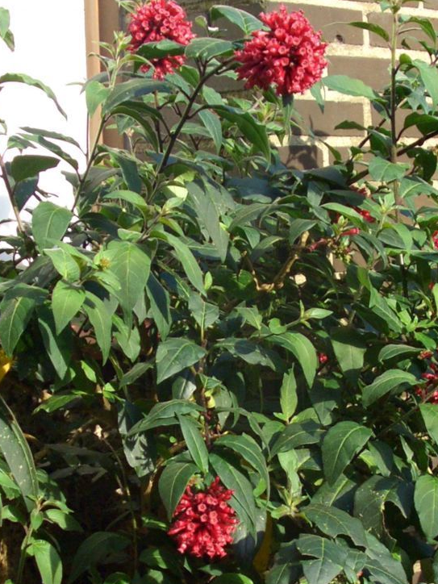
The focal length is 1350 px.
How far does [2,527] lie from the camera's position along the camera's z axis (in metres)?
2.61

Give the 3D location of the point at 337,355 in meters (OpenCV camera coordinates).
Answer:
(0.20, 0.11, 2.30)

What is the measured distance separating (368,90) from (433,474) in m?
0.70

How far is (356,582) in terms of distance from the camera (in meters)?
2.40

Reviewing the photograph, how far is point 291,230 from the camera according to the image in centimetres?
226

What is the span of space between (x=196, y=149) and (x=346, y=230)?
58 centimetres

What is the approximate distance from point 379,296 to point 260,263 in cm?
29

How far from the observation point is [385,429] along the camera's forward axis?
2.26 meters

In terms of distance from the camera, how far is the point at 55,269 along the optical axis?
7.08 ft

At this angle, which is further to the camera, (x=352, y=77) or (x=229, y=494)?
(x=352, y=77)

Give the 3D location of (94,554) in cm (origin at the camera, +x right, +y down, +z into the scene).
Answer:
(-22, 46, 234)

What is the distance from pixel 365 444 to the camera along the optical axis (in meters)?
2.20

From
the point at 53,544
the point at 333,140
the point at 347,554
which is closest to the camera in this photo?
the point at 347,554

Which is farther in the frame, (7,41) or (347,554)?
(7,41)

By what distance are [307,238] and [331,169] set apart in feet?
0.46

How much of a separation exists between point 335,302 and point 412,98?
429 millimetres

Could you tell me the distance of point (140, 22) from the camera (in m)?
2.39

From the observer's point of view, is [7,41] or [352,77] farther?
[352,77]

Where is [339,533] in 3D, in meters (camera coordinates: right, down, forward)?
(0.18, 0.36, 2.02)

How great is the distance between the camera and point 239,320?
233 cm

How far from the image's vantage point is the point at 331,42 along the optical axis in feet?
10.1

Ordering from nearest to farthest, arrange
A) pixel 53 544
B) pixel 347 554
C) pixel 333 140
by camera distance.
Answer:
pixel 347 554 < pixel 53 544 < pixel 333 140

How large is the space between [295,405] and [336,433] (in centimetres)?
13
